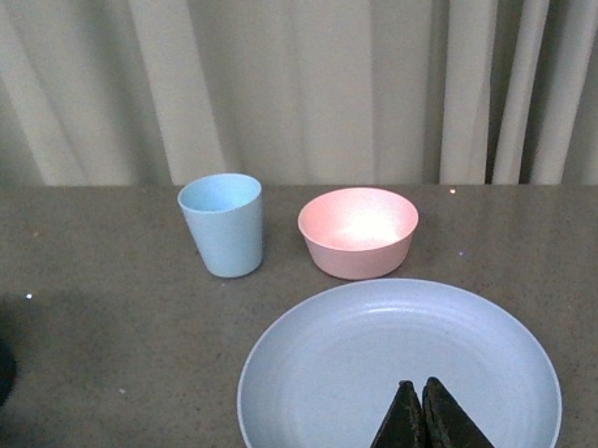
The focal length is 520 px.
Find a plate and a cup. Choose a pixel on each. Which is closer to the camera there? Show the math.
Plate: pixel (322, 374), depth: about 40.3 cm
Cup: pixel (218, 241), depth: about 47.8 cm
Compare the depths: 40.3 < 47.8
Closer: plate
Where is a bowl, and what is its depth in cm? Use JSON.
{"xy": [357, 231], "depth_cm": 56.5}
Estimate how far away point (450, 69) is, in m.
0.588
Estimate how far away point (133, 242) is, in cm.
57.0
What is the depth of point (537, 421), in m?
0.350
